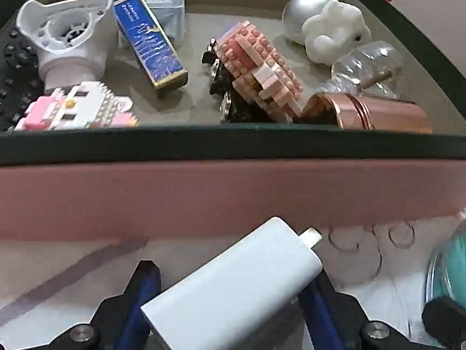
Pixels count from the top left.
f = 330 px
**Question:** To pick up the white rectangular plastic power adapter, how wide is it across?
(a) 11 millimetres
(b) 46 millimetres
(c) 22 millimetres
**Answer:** c

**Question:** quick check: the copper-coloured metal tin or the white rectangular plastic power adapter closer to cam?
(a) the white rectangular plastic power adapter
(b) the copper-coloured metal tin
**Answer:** a

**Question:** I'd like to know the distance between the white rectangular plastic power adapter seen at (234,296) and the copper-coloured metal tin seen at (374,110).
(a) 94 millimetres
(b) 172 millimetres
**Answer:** a

